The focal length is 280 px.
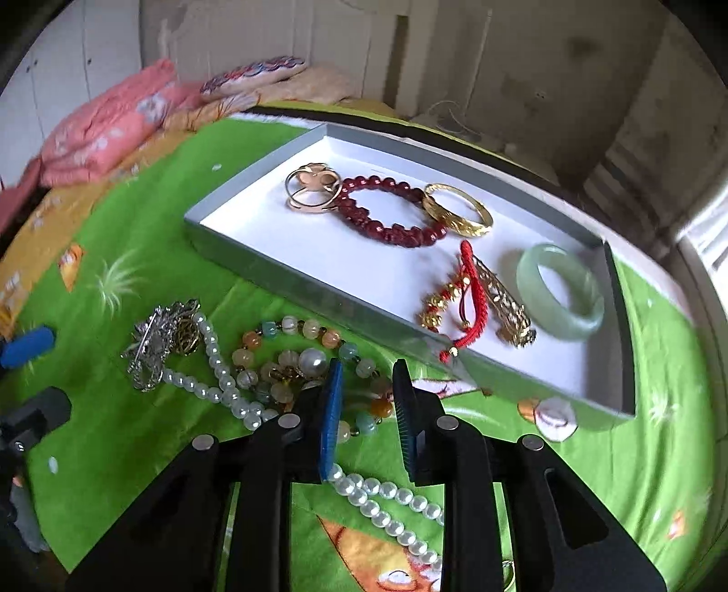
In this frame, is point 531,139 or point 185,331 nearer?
point 185,331

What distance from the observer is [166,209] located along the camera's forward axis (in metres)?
0.19

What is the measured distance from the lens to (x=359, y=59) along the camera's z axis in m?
0.72

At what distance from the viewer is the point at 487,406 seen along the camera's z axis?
12.8cm

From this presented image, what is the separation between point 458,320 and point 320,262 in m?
0.09

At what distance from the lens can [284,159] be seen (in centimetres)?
20.3

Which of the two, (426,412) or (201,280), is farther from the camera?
(201,280)

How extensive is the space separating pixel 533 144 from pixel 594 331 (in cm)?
91.9

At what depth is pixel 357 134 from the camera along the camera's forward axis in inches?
9.07

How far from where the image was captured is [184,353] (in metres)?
0.12

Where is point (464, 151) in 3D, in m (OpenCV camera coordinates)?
(0.123, -0.186, 0.301)

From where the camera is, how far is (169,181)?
20.5 cm

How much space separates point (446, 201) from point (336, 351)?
15.8 cm

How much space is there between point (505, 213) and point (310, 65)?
3.400ft

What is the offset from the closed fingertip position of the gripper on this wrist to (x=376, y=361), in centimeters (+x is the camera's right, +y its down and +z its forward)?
(0.4, -0.6, 0.7)

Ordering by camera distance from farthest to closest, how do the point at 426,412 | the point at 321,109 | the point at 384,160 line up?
the point at 321,109
the point at 384,160
the point at 426,412

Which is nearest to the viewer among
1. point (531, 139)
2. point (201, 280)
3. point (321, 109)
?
point (201, 280)

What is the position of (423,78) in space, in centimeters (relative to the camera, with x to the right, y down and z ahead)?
(19.4, -74.9, 71.3)

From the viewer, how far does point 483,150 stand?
317 mm

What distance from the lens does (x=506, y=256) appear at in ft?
0.62

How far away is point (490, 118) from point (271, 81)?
0.72 metres

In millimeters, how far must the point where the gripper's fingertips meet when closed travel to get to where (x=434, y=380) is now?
34

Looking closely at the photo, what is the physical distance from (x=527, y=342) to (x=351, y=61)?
1.07 meters

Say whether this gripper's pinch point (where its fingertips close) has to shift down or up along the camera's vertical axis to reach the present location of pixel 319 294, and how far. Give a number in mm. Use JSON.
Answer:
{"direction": "up", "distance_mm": 39}

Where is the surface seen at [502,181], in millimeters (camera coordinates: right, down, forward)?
(118, -103, 206)

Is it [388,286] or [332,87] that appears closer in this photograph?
[388,286]

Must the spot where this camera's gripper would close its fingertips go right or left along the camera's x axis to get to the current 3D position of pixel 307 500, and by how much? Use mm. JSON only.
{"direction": "left", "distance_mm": 26}
